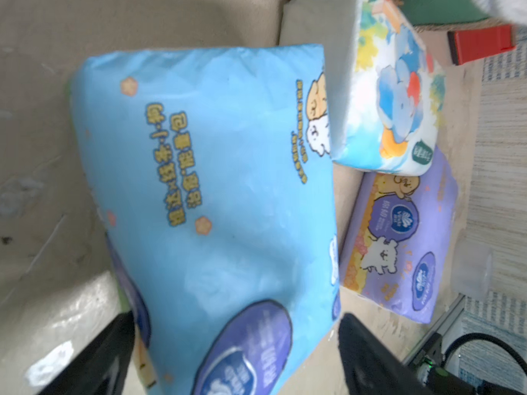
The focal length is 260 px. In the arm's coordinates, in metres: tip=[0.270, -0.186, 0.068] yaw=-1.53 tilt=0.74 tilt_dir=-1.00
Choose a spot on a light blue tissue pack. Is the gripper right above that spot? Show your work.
Light blue tissue pack: pixel (203, 144)
Where the gripper would land: (239, 305)
Gap right in the image ≈ -0.018 m
Gap up in the image ≈ 0.057 m
Image right, in the arm's axes = (cos(yaw), sin(yaw)) = (cos(-1.53), sin(-1.53)) = (0.041, -0.999)
Image up, in the arm's axes = (-sin(yaw), cos(yaw)) = (0.999, 0.041)
Move = gap right · image right + gap up · image up = -0.018 · (0.041, -0.999) + 0.057 · (0.999, 0.041) = (0.056, 0.020) m
Target = tip + move = (0.270, -0.186) + (0.056, 0.020) = (0.326, -0.166) m
Length of the move = √(0.056² + 0.020²) = 0.059 m
Lined up (within 0.02 m)? 0.059 ≥ 0.02, so no
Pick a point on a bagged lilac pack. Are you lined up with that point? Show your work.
Bagged lilac pack: pixel (398, 239)
Where the gripper would land: (239, 305)
Gap right in the image ≈ 0.167 m
Gap up in the image ≈ -0.022 m, after correcting for the viewing angle (in raw pixels, the point is above the landing spot)
Image right, in the arm's axes = (cos(yaw), sin(yaw)) = (cos(-1.53), sin(-1.53)) = (0.041, -0.999)
Image up, in the arm's axes = (-sin(yaw), cos(yaw)) = (0.999, 0.041)
Move = gap right · image right + gap up · image up = 0.167 · (0.041, -0.999) + (-0.022) · (0.999, 0.041) = (-0.015, -0.168) m
Target = tip + move = (0.270, -0.186) + (-0.015, -0.168) = (0.255, -0.354) m
Length of the move = √((-0.015)² + (-0.168)²) = 0.169 m
Lined up (within 0.02 m)? 0.169 ≥ 0.02, so no
